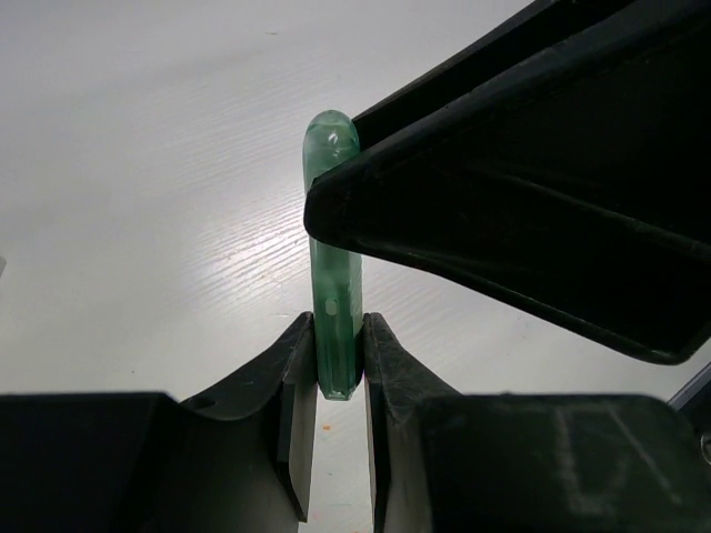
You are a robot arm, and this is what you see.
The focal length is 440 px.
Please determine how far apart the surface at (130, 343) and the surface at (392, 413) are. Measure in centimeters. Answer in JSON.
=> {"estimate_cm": 29.4}
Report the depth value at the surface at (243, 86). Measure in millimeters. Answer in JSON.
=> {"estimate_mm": 357}
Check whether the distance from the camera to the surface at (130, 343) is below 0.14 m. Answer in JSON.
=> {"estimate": false}
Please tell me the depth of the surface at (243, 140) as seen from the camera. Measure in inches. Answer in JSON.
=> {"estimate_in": 13.5}
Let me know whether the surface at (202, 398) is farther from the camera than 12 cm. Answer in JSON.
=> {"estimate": false}
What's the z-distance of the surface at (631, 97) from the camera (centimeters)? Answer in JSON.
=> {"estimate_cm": 6.8}
